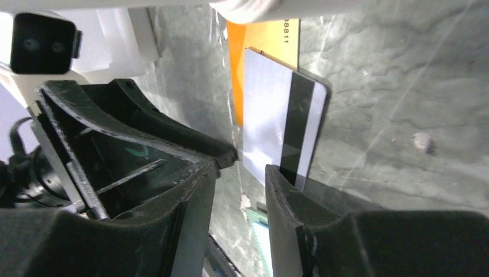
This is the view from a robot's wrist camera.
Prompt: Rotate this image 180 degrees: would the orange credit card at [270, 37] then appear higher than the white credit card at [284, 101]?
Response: No.

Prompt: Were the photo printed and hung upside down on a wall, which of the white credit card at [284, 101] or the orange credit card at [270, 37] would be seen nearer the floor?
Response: The orange credit card.

